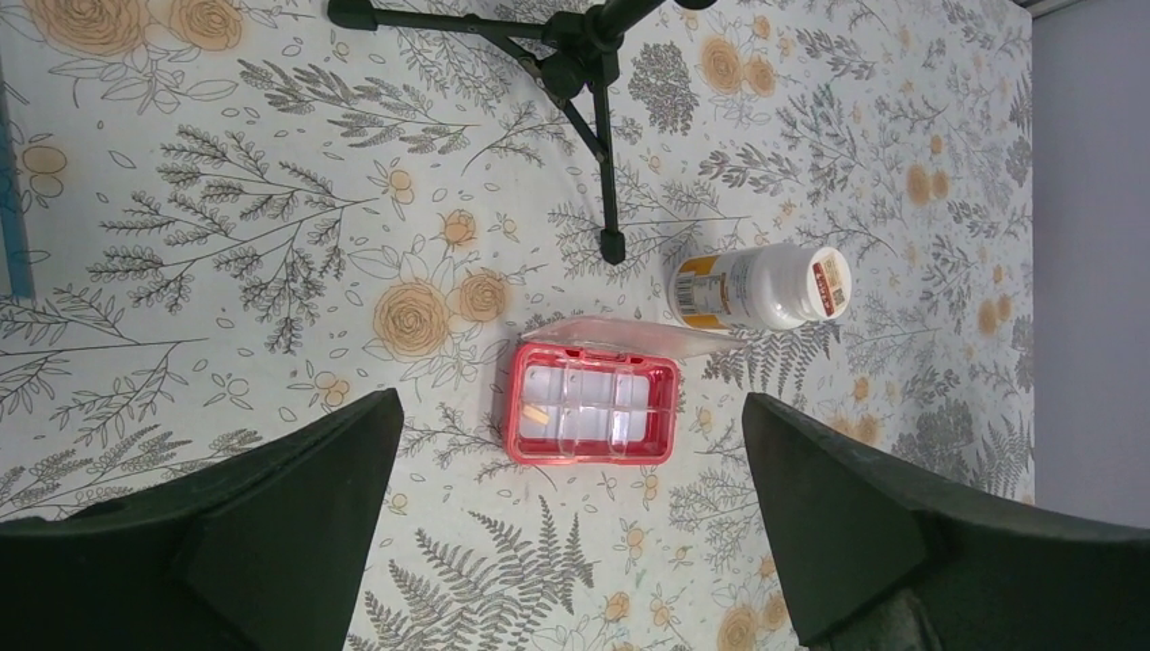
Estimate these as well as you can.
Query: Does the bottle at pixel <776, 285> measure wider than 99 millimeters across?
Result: nope
